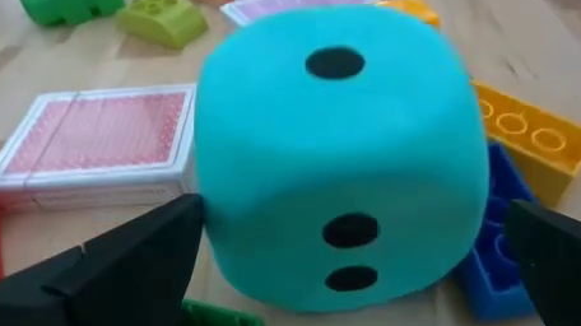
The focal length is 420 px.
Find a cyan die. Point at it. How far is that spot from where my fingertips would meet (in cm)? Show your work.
Where the fingertips would meet: pixel (357, 215), depth ≈ 10.9 cm
Cyan die: pixel (335, 154), depth ≈ 9.2 cm
Ahead = object depth − fingertip depth = 9.2 − 10.9 = -1.7 cm
Right of the fingertips ≈ -0.7 cm
Down from the fingertips ≈ -1.6 cm
Total distance = √(ahead² + right² + down²) = √((-1.7)² + (-0.7)² + (-1.6)²) = 2.4 cm
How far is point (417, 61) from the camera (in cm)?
10.8
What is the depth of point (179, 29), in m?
0.280
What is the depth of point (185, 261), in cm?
9.6
